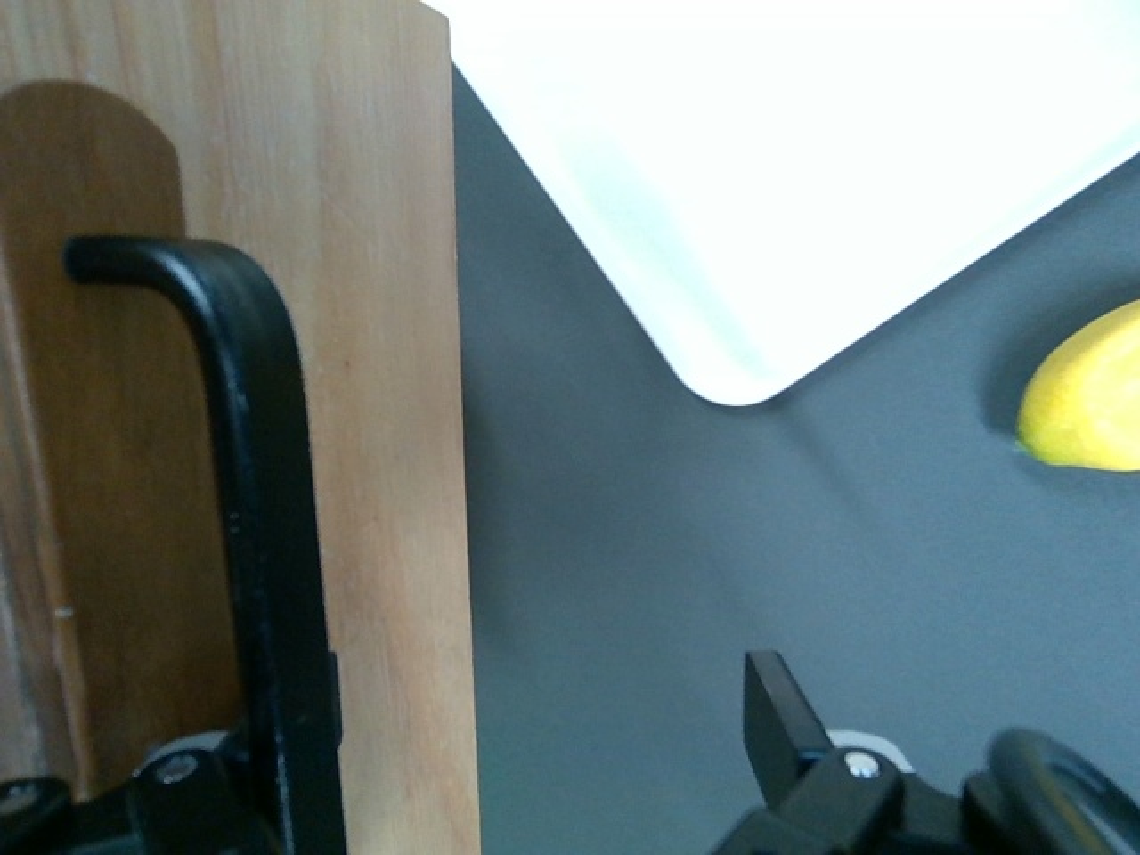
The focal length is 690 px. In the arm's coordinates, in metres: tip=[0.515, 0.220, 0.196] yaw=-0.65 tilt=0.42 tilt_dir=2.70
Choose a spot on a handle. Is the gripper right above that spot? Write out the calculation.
Handle: at (232, 307)
Going straight down, the gripper lands at: (730, 448)
Error right in the image ≈ -0.015 m
Error up in the image ≈ 0.082 m
Image right, in the arm's axes = (cos(yaw), sin(yaw)) = (cos(-0.65), sin(-0.65)) = (0.796, -0.605)
Image up, in the arm's axes = (-sin(yaw), cos(yaw)) = (0.605, 0.796)
Move = error right × image right + error up × image up = -0.015 × (0.796, -0.605) + 0.082 × (0.605, 0.796) = (0.038, 0.074) m
New position = tip + move = (0.515, 0.220) + (0.038, 0.074) = (0.553, 0.294) m
Distance to move = √(0.038² + 0.074²) = 0.083 m
Lined up (within 0.02 m)? 0.083 ≥ 0.02, so no
